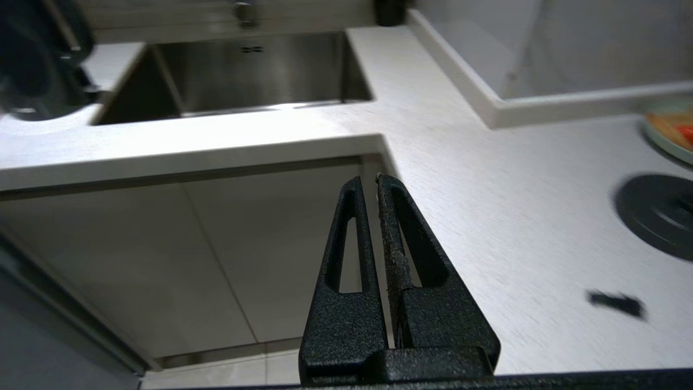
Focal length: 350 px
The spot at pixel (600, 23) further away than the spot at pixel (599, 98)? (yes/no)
No

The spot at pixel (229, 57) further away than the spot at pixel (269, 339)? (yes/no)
No

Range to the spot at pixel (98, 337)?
0.88 metres

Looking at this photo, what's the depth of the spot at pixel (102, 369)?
0.89 metres

